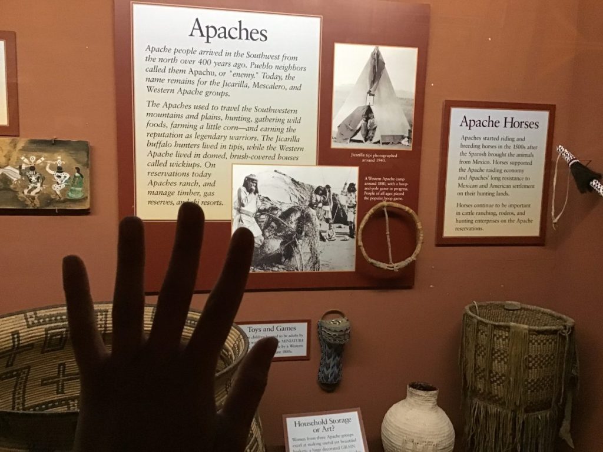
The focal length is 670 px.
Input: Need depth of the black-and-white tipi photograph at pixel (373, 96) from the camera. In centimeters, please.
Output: 156 cm or so.
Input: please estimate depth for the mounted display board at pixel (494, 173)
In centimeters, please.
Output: Maybe 165 cm.
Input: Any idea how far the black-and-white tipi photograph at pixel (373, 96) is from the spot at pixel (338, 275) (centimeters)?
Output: About 43 cm.
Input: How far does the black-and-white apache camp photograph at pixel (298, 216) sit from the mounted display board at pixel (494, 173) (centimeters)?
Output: ~50 cm
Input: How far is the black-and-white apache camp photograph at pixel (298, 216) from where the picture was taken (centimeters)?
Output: 157 cm.
